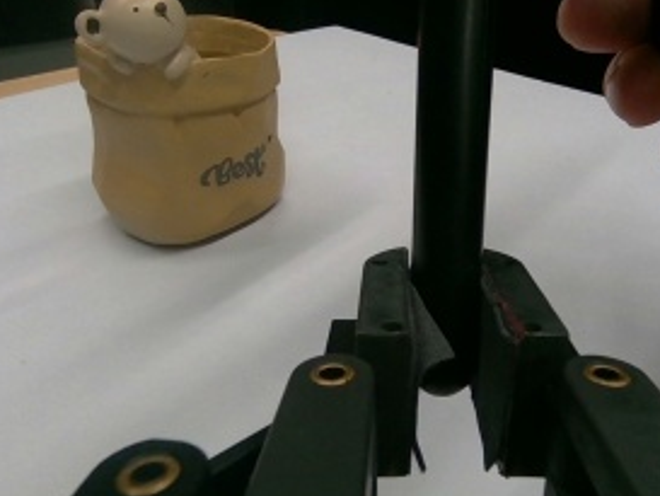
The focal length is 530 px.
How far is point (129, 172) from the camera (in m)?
0.208
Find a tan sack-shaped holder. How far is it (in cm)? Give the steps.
Pixel: (189, 151)
Endpoints: (95, 143), (277, 118)
Apparent size = sqrt((277 - 95)^2 + (143 - 118)^2) = 184 px
Actual size: about 7.4 cm
Distance from the camera = focal length * actual size / apparent size = 530 * 7.4 / 184 = 21.3 cm
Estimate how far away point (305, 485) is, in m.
0.052
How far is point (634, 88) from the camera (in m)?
0.123
